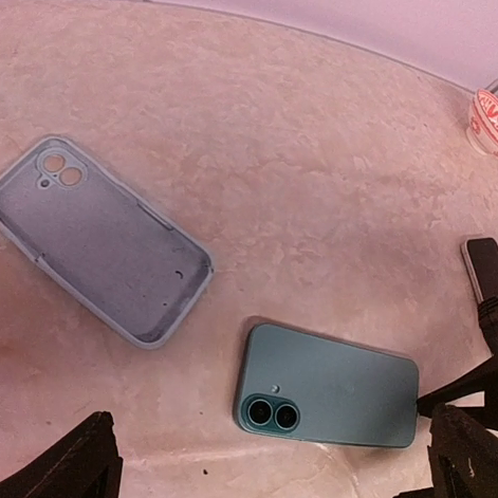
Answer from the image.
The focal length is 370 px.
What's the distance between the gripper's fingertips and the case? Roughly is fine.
172mm
